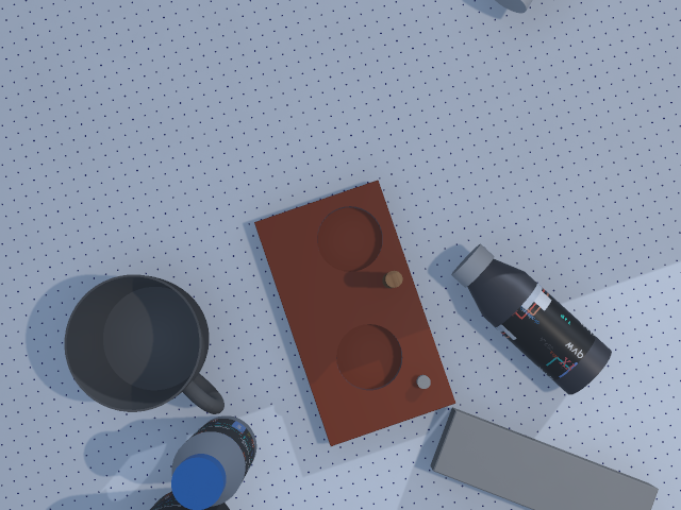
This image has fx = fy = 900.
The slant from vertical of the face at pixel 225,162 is 90 degrees.
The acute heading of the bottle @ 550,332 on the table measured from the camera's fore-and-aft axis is 46 degrees.
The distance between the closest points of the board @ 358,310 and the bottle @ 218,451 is 5.0 cm.
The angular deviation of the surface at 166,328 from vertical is 90 degrees.
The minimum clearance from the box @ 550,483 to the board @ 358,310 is 0.4 cm.
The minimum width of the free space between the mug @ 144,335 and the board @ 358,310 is 5.4 cm.
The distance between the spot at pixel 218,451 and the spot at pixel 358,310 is 14.8 cm.
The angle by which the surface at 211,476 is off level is 0 degrees.
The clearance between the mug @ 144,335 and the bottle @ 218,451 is 0.7 cm.
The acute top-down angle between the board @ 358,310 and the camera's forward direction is 18 degrees.
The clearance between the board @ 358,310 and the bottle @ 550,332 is 2.6 cm.
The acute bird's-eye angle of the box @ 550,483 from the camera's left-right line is 21 degrees.
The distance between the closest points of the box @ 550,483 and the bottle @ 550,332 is 3.9 cm.
